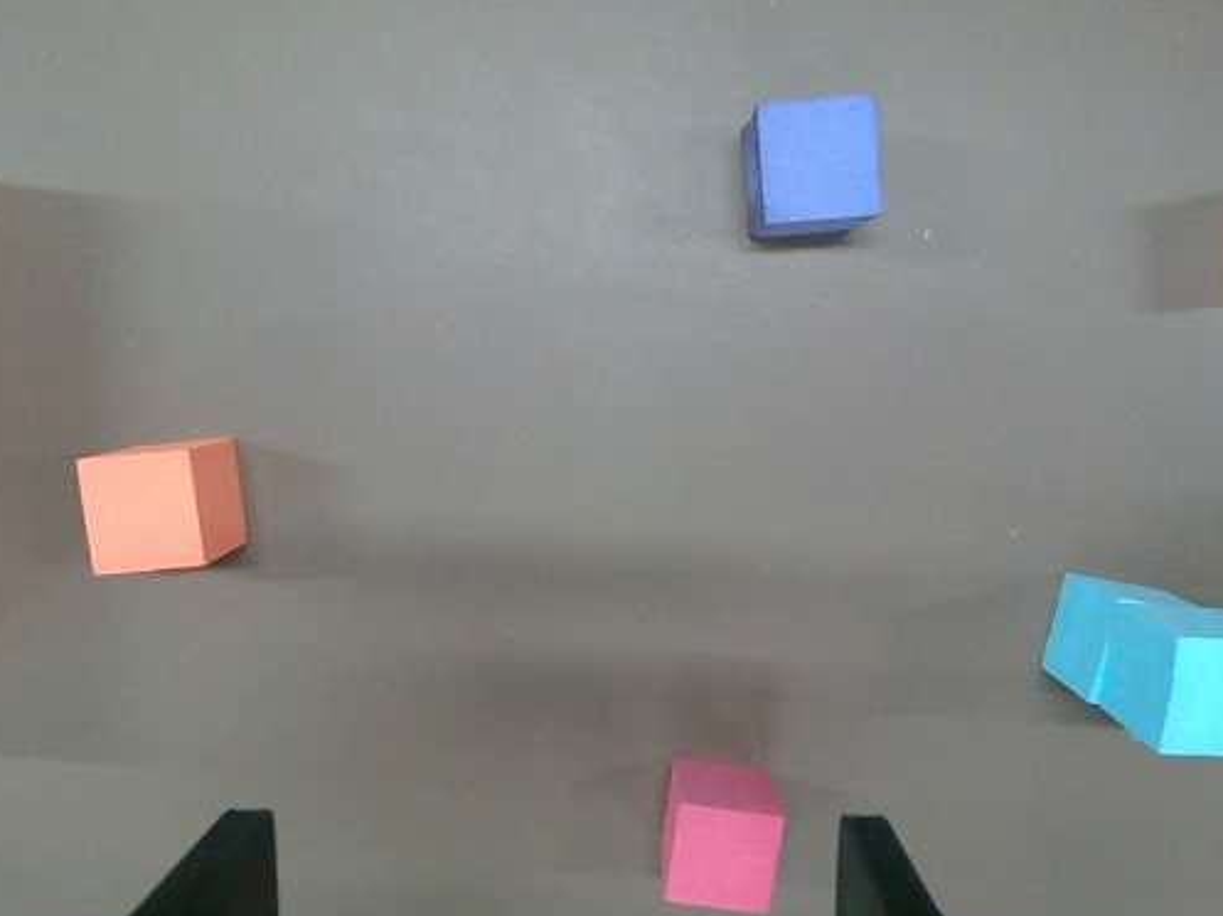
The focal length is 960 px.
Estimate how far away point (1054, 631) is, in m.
0.562
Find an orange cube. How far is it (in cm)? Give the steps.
Position in the image: (161, 503)
Edges: (85, 516), (241, 498)
Size in pixels = √((241 − 85)² + (516 − 498)²) = 157 px
True size ≈ 8.0 cm
Depth = focal length × true size ÷ size in pixels = 960 × 8.0 ÷ 157 = 48.9 cm
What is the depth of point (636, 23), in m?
0.520
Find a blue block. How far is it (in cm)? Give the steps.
Position in the image: (813, 151)
Edges: (807, 100), (817, 233)
Size in pixels = √((817 − 807)² + (233 − 100)²) = 133 px
True size ≈ 6.4 cm
Depth = focal length × true size ÷ size in pixels = 960 × 6.4 ÷ 133 = 46.2 cm
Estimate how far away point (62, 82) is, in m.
0.526
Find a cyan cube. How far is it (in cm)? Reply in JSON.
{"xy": [1086, 606], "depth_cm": 53.3}
